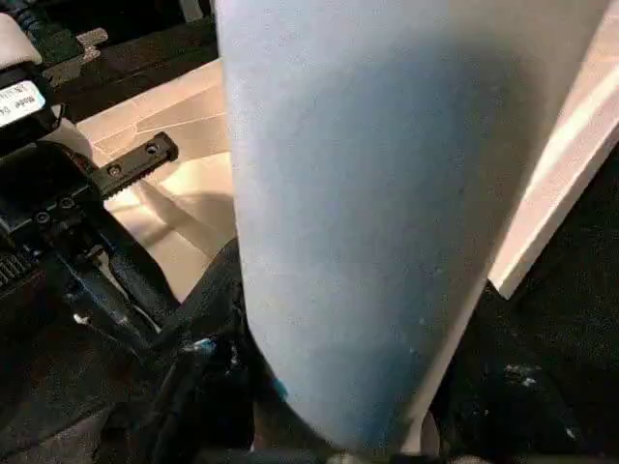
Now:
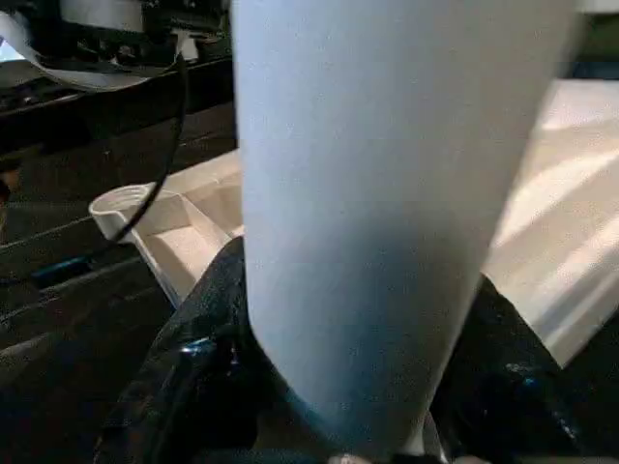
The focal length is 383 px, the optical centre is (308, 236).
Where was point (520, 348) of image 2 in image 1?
on the gripper
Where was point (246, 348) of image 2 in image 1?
on the gripper
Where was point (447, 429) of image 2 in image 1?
on the gripper
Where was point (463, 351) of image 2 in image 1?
on the gripper
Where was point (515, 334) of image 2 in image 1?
on the gripper
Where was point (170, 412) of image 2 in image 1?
on the gripper
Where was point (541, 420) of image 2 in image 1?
on the gripper
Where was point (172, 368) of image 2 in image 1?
on the gripper
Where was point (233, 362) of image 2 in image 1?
on the gripper
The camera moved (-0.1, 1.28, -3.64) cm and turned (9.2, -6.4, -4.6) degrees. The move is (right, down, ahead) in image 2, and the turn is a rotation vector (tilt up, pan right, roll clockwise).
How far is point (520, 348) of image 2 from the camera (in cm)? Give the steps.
Same point in image 1: it moves with the camera, so can't triangulate
Depth ≈ 6.3 cm
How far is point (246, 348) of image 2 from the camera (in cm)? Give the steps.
Same point in image 1: it moves with the camera, so can't triangulate
Depth ≈ 7.1 cm
